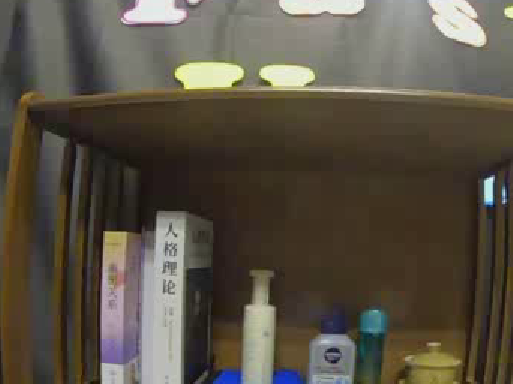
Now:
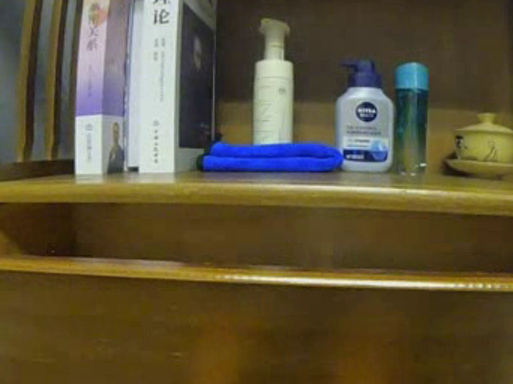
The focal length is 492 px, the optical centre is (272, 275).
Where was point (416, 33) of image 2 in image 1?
[383, 258]
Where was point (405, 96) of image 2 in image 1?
[367, 338]
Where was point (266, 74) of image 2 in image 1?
[254, 318]
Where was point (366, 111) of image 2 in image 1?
[332, 355]
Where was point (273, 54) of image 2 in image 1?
[260, 300]
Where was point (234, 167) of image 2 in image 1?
out of view
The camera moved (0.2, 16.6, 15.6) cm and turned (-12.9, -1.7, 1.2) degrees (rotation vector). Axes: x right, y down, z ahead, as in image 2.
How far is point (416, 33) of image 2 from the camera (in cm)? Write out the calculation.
Match in image 1: (383, 258)
Lens distortion: too large to triangulate
Depth ≈ 55.2 cm
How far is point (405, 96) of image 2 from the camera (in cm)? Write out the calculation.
Match in image 1: (367, 338)
Lens distortion: too large to triangulate
Depth ≈ 48.7 cm
